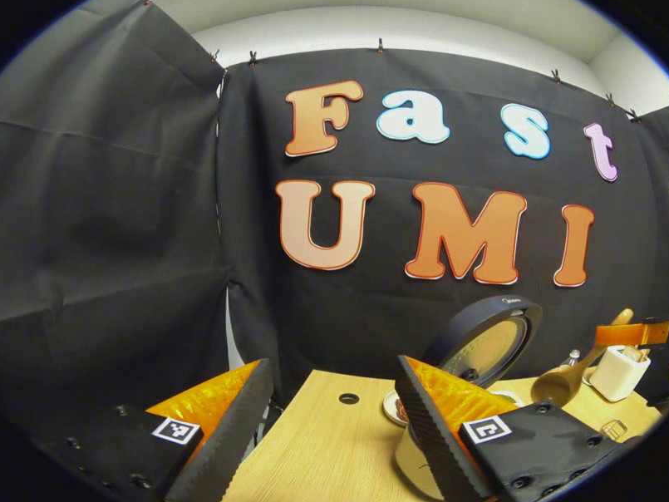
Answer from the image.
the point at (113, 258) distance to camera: 18.0 inches
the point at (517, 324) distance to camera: 13.5 inches
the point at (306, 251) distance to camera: 34.6 inches
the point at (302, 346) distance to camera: 38.4 inches
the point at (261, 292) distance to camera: 39.3 inches
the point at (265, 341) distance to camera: 40.2 inches
